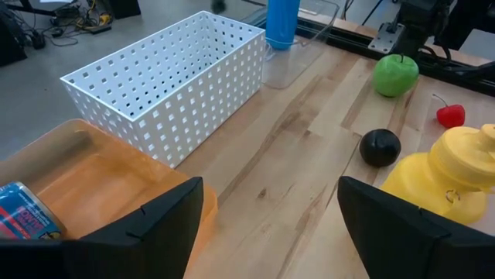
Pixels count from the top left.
To tow the orange bin at x=93, y=178 closer to the centre of the photo, which side of it should the rope be tied to, right or left?
A: left
B: right

B: right

In the OpenGL convention, where the camera looks down the negative z axis, which object has the more negative z value, the dark round fruit at x=380, y=142 or the yellow bottle at x=442, y=179?
A: the yellow bottle
B: the dark round fruit

B: the dark round fruit

If this photo were cropped to just its right half, would most of the dark round fruit at x=380, y=142 survive the crop?
A: no
B: yes

B: yes

A hand reaching in from which edge of the photo is more likely to knock the dark round fruit at x=380, y=142, left or right?
A: right
B: left

A: right

Suppose a lens blur is added that grows stronger with distance from the camera. Which of the dark round fruit at x=380, y=142 or the yellow bottle at x=442, y=179 would be more blurred?
A: the yellow bottle
B: the dark round fruit

B: the dark round fruit

